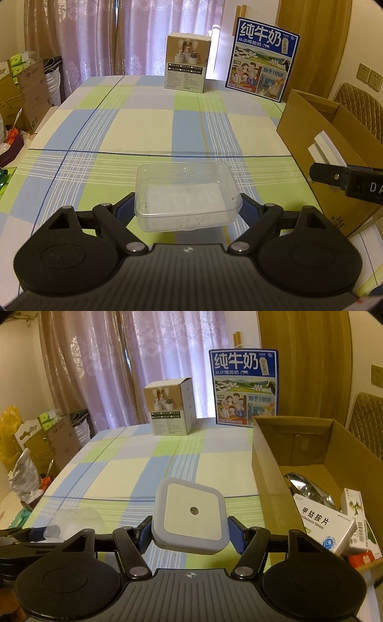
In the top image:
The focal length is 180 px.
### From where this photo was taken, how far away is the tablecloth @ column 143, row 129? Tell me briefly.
About 38.3cm from the camera.

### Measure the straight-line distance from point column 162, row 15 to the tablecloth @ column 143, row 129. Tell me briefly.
Around 123.2cm, point to point.

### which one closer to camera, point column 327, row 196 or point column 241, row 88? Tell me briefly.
Point column 327, row 196 is closer.

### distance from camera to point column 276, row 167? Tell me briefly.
About 33.5cm from the camera.

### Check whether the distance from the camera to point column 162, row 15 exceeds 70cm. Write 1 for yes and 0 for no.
1

